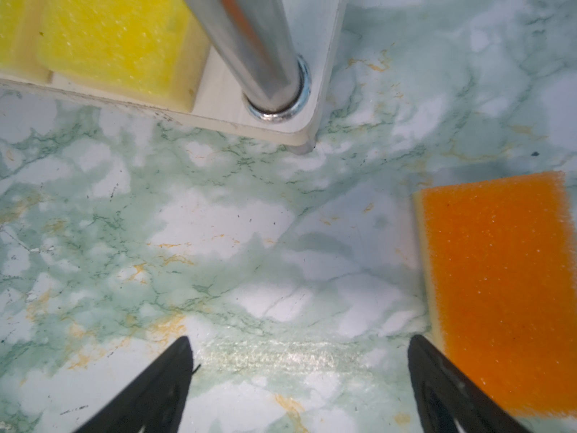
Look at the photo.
**Question:** From the tips of the fingers, how far forward along the approach axis is the orange foam sponge? Round it.
**Answer:** 3 cm.

**Question:** How far apart sideways are the gripper tips and the orange foam sponge, and in what direction? Round it.
**Answer:** 11 cm right.

